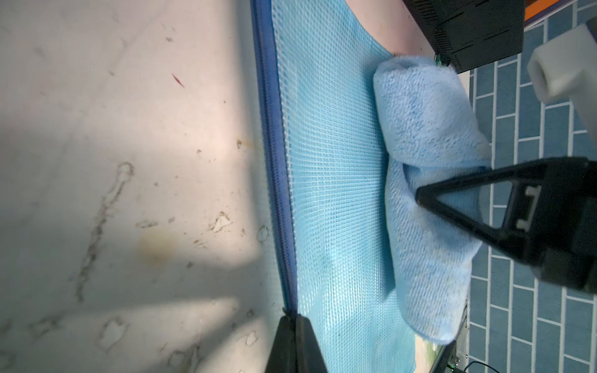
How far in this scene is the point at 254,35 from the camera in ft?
0.287

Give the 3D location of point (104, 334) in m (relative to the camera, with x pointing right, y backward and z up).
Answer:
(-0.059, -0.066, -0.040)

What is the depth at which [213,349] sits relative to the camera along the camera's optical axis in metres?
0.089

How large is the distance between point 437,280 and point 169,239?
0.583 feet

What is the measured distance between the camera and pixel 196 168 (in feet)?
0.271

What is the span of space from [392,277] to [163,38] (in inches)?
8.37

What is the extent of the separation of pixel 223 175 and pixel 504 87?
30.36 inches

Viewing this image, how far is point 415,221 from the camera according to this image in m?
0.159

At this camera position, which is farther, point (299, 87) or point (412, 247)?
point (412, 247)

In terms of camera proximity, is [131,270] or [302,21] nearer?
[131,270]

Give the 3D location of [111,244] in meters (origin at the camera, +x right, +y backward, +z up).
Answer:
(-0.057, -0.066, -0.013)

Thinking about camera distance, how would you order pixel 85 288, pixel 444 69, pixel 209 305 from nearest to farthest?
pixel 85 288 → pixel 209 305 → pixel 444 69

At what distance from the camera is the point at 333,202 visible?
4.84 inches

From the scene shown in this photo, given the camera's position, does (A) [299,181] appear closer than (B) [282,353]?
No

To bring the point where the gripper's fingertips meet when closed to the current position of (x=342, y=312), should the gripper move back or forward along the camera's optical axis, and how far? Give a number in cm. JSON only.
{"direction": "forward", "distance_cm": 4.0}

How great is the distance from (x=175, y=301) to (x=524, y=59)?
822 millimetres

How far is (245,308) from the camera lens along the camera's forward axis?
0.099 metres

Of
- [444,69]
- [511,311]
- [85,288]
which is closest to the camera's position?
[85,288]

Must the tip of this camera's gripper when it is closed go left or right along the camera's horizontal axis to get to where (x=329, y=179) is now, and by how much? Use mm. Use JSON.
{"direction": "right", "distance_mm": 21}

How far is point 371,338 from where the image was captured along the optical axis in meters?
0.163

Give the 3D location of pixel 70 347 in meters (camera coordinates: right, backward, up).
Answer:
(-0.065, -0.061, -0.040)

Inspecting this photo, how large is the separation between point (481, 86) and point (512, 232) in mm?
639

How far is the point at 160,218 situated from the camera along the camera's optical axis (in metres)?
0.075

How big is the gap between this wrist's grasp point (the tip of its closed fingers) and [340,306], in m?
0.049

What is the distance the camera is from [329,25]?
11.6 cm

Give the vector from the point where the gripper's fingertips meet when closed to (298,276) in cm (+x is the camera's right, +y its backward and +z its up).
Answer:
(0.3, -1.3, 1.3)

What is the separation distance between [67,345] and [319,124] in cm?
12.2
